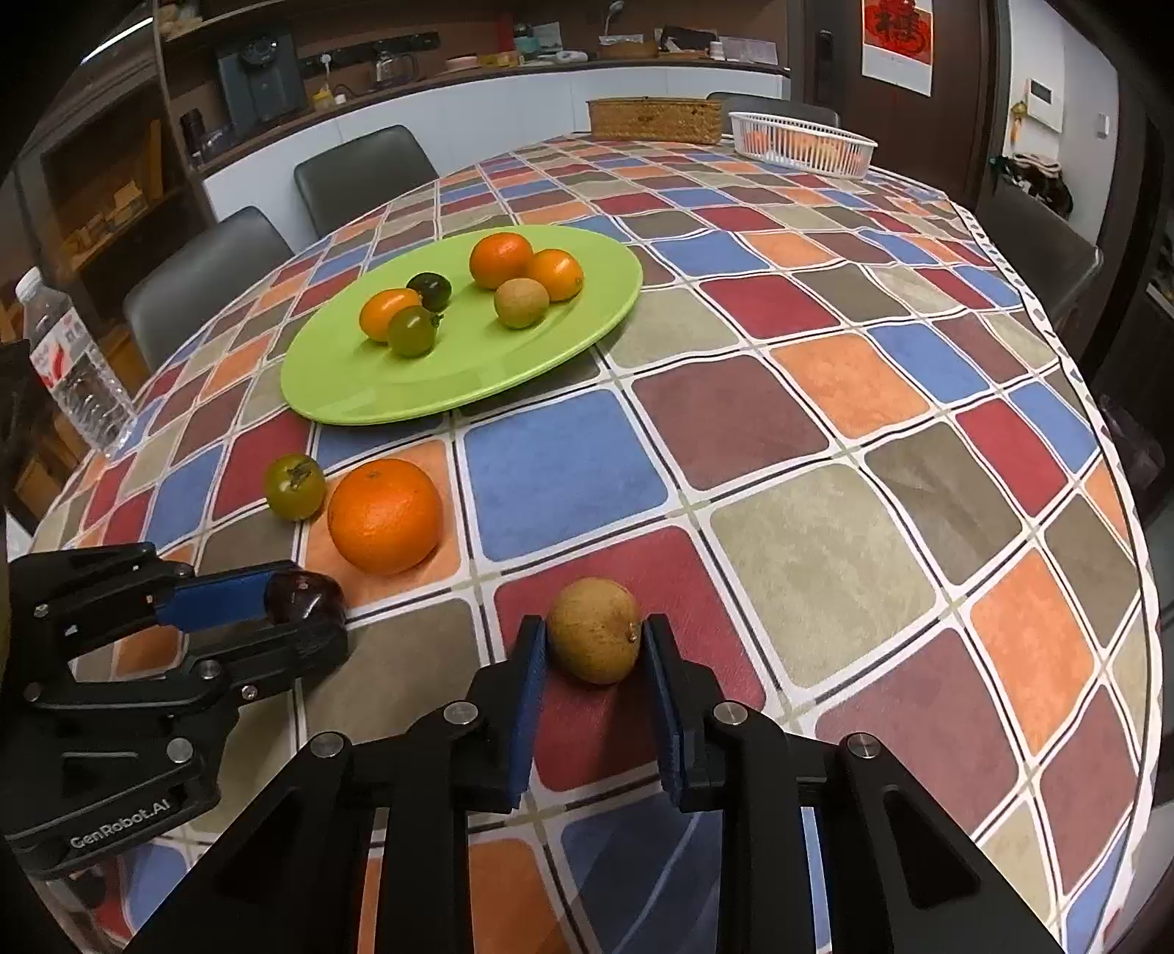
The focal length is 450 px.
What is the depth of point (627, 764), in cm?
10.8
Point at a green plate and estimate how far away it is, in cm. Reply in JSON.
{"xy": [336, 376], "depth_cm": 21.2}
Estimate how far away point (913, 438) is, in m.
0.167
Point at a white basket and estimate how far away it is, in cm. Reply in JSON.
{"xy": [780, 140], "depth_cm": 50.1}
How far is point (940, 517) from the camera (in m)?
0.142
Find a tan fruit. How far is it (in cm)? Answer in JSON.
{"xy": [593, 621], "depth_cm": 10.9}
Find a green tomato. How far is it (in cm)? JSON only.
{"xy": [295, 485], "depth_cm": 15.3}
